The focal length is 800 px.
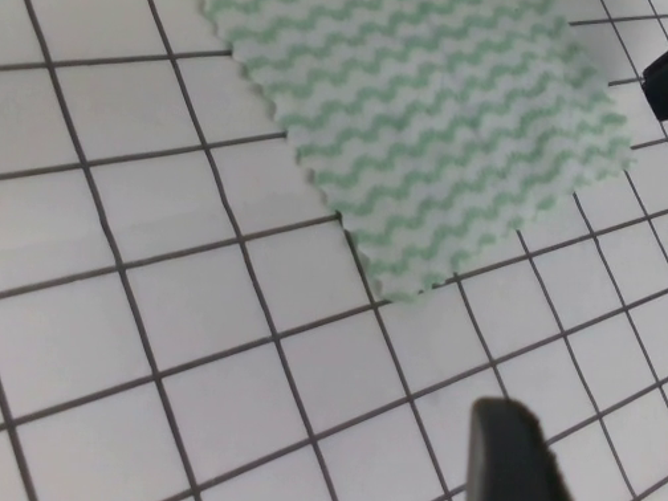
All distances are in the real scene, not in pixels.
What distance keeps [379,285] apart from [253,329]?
0.201ft

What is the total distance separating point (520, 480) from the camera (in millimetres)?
85

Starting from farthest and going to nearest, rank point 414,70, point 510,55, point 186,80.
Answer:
point 510,55 → point 414,70 → point 186,80

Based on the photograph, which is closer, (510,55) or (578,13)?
(510,55)

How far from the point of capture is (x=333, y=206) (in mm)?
329

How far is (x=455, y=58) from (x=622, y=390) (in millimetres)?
177

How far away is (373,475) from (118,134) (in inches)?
6.16

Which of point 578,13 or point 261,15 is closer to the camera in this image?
point 261,15

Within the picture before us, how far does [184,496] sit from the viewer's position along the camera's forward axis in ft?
0.853

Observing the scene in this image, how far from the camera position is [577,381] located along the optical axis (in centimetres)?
36.4

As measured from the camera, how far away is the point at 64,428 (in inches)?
9.78

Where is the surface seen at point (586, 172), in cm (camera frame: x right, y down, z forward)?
(13.0, -4.0, 41.6)

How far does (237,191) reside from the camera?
310mm

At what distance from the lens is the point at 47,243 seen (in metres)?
0.266

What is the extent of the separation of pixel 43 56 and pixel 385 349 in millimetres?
169

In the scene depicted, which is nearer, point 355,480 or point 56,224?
point 56,224

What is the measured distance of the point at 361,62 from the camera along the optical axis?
1.196 feet

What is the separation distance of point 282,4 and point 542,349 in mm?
191

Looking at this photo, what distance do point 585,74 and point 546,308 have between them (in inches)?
5.91

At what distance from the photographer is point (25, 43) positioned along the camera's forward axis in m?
0.287

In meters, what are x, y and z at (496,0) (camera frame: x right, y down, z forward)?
(0.086, -0.132, 0.428)

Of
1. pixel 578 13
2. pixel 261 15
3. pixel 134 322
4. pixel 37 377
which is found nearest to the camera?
pixel 37 377

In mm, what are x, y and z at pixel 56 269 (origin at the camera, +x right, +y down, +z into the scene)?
(-92, 6, 264)
